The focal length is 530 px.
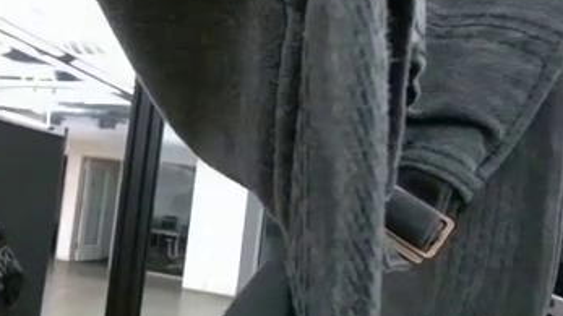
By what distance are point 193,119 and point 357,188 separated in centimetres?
5.5

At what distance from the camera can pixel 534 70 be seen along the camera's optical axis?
167 millimetres

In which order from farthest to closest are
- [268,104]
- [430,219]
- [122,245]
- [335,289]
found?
[122,245]
[430,219]
[268,104]
[335,289]

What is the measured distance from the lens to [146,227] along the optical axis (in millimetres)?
634

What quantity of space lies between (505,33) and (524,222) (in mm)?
62

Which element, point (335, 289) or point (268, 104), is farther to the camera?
point (268, 104)

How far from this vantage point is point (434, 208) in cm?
16.5

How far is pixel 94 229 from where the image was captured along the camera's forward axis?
514.7 centimetres

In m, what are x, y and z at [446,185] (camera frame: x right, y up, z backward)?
(0.050, -0.009, -0.165)

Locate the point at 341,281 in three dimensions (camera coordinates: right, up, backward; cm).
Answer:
(0.8, -1.6, -6.8)

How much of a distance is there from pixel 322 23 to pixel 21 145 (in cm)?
299.2

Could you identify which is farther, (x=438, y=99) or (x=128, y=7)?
(x=438, y=99)

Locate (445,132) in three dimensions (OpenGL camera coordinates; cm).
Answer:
(5.1, 0.8, -16.8)

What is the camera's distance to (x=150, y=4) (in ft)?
0.35

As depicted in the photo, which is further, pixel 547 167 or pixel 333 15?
pixel 547 167

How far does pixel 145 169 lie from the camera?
638 millimetres

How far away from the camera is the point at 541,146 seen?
17.8 cm

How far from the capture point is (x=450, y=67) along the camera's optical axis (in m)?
0.17

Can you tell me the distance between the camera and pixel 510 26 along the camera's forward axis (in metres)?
0.17

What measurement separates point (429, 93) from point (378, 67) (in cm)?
10.3

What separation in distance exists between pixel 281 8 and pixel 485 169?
0.10m

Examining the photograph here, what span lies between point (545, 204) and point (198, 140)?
0.405ft

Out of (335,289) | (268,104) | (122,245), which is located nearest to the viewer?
(335,289)
